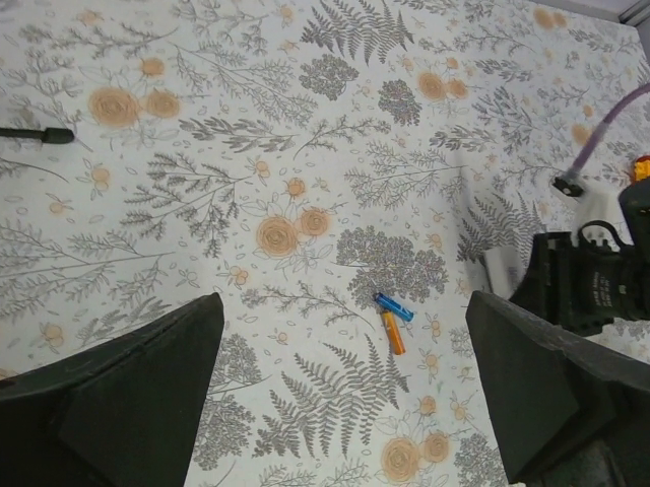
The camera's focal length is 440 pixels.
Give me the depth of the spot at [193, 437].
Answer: about 5.0 in
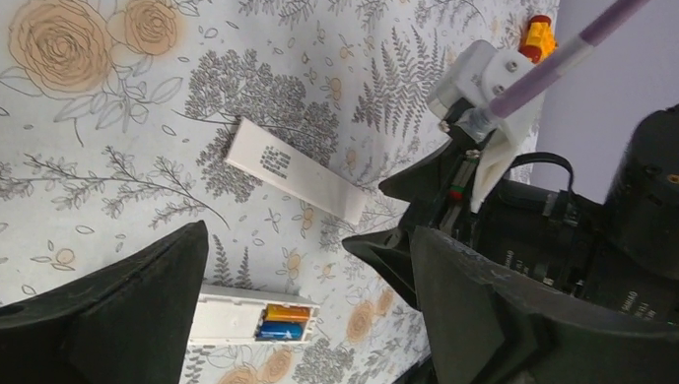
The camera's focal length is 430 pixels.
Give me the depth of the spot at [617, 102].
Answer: about 26.7 in
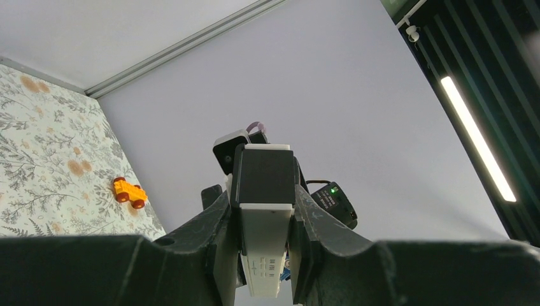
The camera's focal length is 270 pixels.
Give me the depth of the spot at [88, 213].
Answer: about 21.6 in
